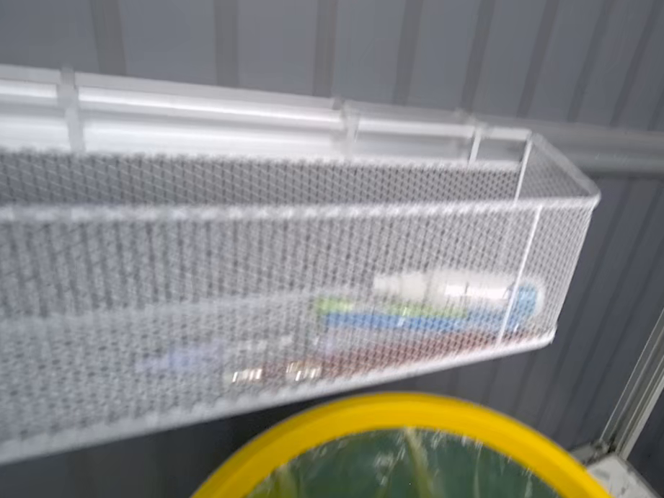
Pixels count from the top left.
What distance is pixel (104, 382) from the camera at?
Answer:
Along the camera's viewing axis, pixel (104, 382) is 24.0 cm out.
How far does pixel (272, 114) lie from the point of view of this shot?
Answer:
Seen from the camera, pixel (272, 114) lies at a depth of 31.1 cm.
How far away does pixel (602, 323) sit from the point where this was shot?
Answer:
From the lens, pixel (602, 323) is about 56.8 cm away.
Given pixel (425, 303) and pixel (626, 171), return the one closer to the camera.
Answer:
Of pixel (425, 303) and pixel (626, 171), the one in front from the camera's view is pixel (425, 303).
Say the depth of pixel (47, 15).
Answer:
The depth at pixel (47, 15) is 28.5 cm.
Camera-to-pixel (21, 289) range?
Answer:
The camera is separated from pixel (21, 289) by 21.1 cm.
Say how far pixel (21, 289) is from pixel (425, 303).
Answer:
The direct distance between pixel (21, 289) and pixel (425, 303) works out to 20.8 cm.
Can you estimate how far pixel (602, 323) is from pixel (47, 15)?
Answer:
The segment joining pixel (47, 15) and pixel (602, 323) has a length of 58.9 cm.
